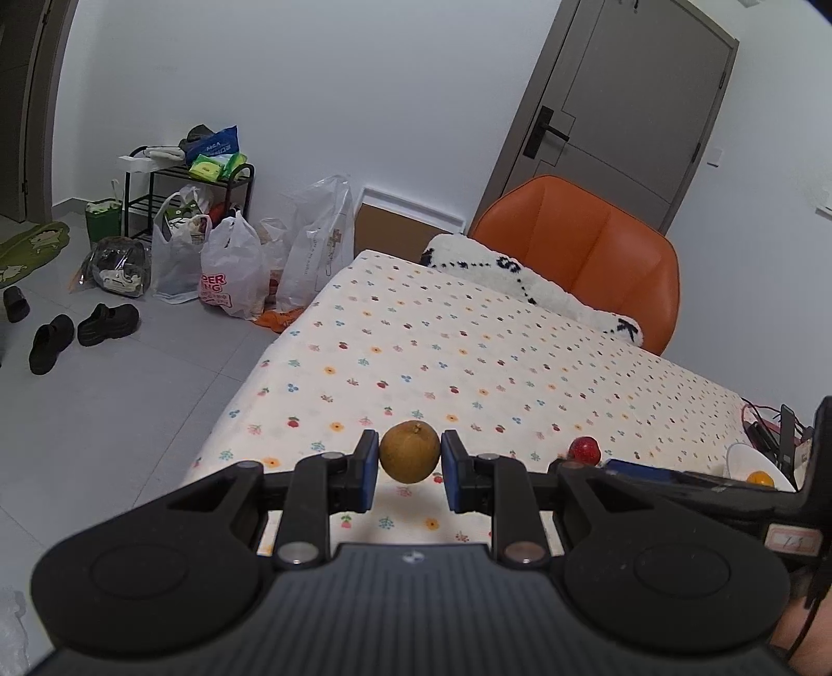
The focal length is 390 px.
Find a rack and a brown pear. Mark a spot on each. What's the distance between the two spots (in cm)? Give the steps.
Rack: at (197, 176), depth ≈ 129.6 cm
Brown pear: at (408, 451), depth ≈ 14.1 cm
Gap in the image plane ≈ 114.9 cm
Depth gap = 129.6 - 14.1 = 115.5 cm
Total distance = √(gap in the image plane² + depth gap²) = √(114.9² + 115.5²) = 162.9 cm
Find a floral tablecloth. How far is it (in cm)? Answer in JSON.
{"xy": [416, 333], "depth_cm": 33.5}
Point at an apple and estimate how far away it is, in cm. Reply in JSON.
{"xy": [585, 449], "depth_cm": 24.8}
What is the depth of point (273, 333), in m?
1.434
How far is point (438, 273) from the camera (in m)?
0.457
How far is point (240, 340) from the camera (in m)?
1.335
